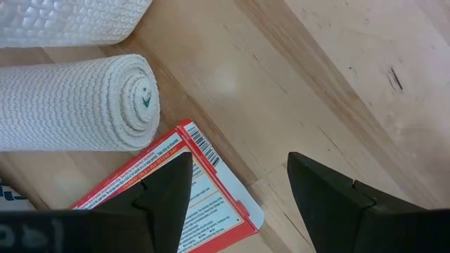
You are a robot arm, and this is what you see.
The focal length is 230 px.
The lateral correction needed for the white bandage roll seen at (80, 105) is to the left.
